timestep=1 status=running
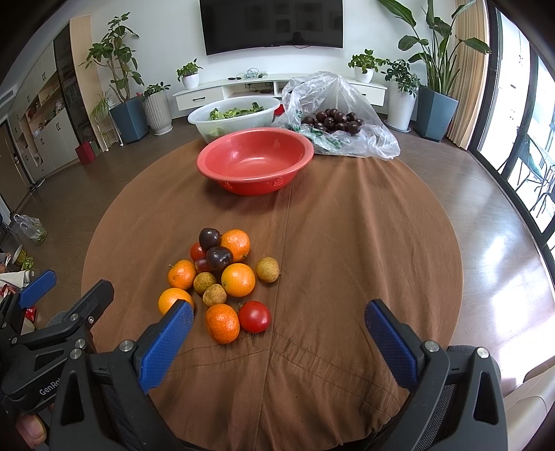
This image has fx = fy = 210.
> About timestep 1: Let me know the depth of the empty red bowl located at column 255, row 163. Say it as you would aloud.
three hundred ninety-six millimetres
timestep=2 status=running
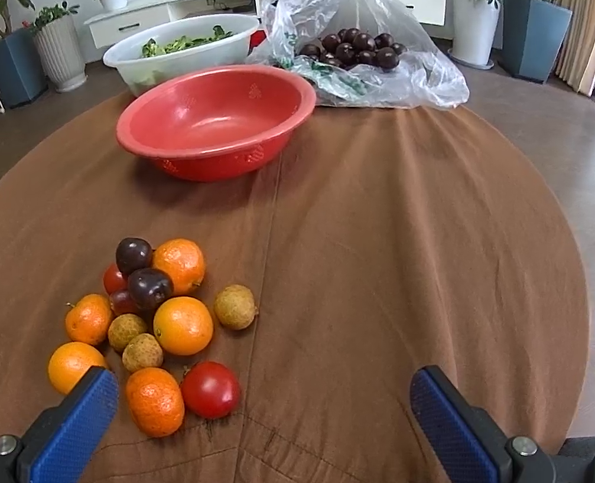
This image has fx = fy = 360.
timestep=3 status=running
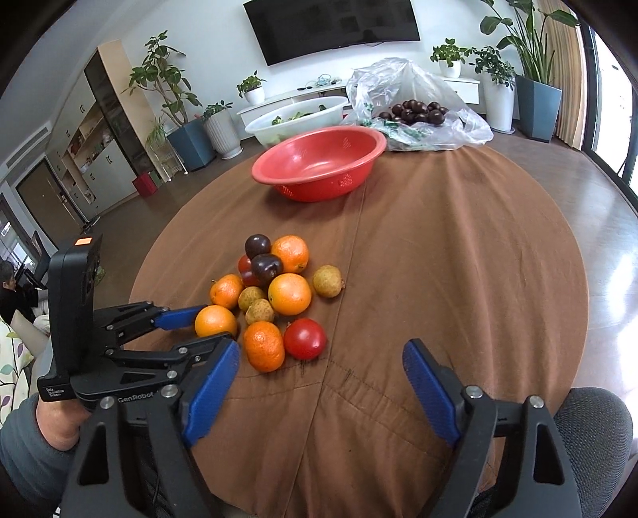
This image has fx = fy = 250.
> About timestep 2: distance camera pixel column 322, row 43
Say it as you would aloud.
four hundred fifty-eight millimetres
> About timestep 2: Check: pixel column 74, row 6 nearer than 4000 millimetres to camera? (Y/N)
Y
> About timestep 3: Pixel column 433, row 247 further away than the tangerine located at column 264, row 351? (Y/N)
Y
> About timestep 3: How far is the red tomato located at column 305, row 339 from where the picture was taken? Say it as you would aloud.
one hundred seventy-two millimetres
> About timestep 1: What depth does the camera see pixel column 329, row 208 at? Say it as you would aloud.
three hundred eight millimetres
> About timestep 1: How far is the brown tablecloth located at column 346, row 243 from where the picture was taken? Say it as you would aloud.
two hundred sixty-seven millimetres
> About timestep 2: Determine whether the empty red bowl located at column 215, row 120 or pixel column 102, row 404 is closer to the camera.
pixel column 102, row 404
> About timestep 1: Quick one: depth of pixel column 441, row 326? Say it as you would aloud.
one hundred eighty-two millimetres
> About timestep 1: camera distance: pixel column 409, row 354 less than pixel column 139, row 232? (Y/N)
Y
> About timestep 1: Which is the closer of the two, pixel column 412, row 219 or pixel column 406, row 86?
pixel column 412, row 219
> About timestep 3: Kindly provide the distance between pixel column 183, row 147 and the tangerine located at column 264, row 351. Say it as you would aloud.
two thousand six hundred seventy-one millimetres
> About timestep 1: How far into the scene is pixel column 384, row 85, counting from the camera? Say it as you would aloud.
one thousand four hundred seventy-seven millimetres
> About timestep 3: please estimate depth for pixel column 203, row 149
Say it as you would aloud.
two thousand eighty-six millimetres
